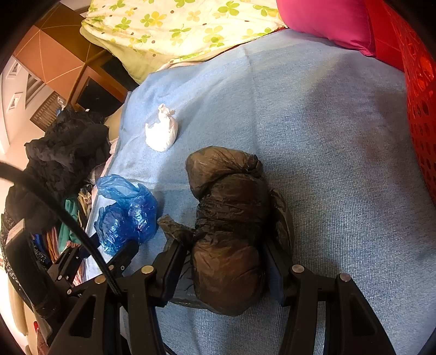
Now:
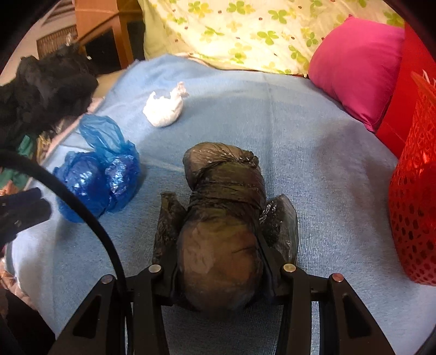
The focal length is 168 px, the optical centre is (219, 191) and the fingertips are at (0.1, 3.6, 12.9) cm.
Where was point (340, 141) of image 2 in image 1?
[334, 85]
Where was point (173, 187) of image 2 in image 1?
[185, 204]
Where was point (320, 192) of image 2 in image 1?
[319, 160]
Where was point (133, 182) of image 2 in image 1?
[151, 215]
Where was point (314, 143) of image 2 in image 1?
[302, 104]
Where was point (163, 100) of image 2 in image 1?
[157, 126]
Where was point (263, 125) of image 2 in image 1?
[248, 108]
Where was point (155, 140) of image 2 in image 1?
[166, 164]
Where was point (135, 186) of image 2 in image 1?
[155, 216]
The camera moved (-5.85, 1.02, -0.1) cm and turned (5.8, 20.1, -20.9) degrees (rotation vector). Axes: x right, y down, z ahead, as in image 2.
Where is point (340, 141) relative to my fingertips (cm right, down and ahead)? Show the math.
Same point in image 1: (334, 85)
Lens distortion: too large to triangulate
Estimated depth ~ 18.7 cm
Right of the camera ~ 17.3 cm
Down from the camera ~ -7.2 cm
Offset = (right, down, depth) - fingertips = (17.3, -7.2, 18.7) - (0.1, 3.6, 12.9) = (17.2, -10.8, 5.8) cm
Would the fingertips close on that exact spot? no
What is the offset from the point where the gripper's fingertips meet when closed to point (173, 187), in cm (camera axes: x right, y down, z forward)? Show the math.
Same point in image 1: (185, 204)
Lens distortion: small
With the camera's turn undone = (185, 204) rotated by (-5.8, -20.1, 20.9) degrees = (110, 197)
Parallax in x = 110 - 173 = -63 px
Pixels from centre = 110 - 219 = -109 px
Depth = (focal length * move right - pixels from centre * move ahead) / parallax = (168 * (-5.85) - (-109) * (-0.1)) / (-63) = (-982.8 - 10.9) / (-63) = -993.7 / (-63) = 15.8 cm
Right of the camera = (x - centre x) * depth / focal length = (173 - 219) * 15.8 / 168 = -4.3 cm
Down from the camera = (y - centre y) * depth / focal length = (187 - 191) * 15.8 / 168 = -0.4 cm
Offset = (right, down, depth) - fingertips = (-4.3, -0.4, 15.8) - (0.1, 3.6, 12.9) = (-4.4, -4.0, 2.9) cm
Would the fingertips close on that exact spot? no
